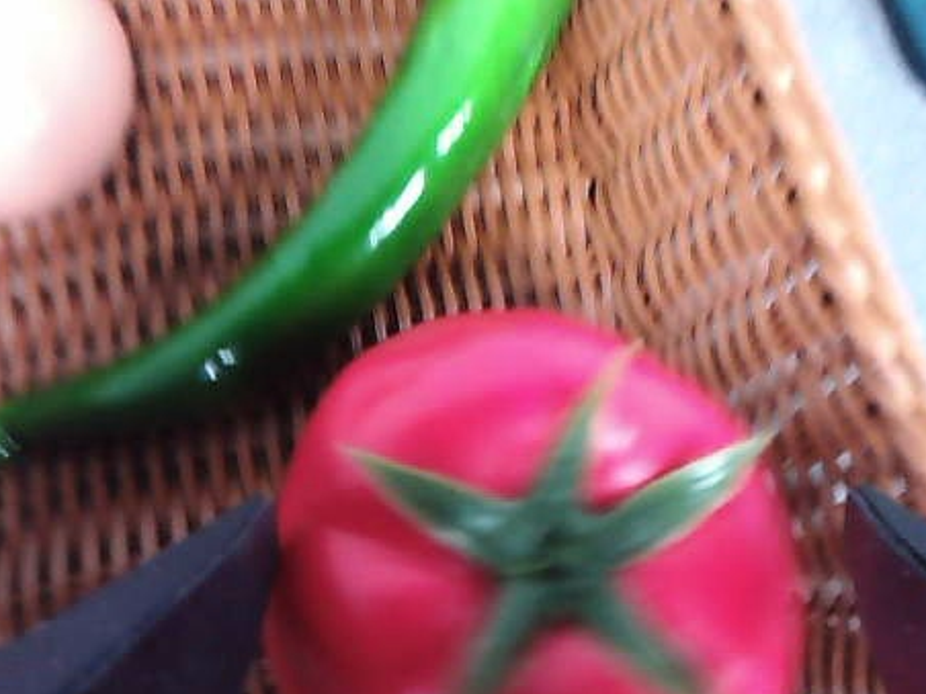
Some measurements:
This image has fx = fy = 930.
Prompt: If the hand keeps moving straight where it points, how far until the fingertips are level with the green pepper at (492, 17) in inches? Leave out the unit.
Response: 4.0

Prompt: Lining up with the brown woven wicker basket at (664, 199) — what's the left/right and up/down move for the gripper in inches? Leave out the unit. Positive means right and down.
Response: (0.8, -0.8)

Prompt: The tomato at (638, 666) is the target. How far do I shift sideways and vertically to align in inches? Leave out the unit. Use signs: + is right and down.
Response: (0.3, 0.3)

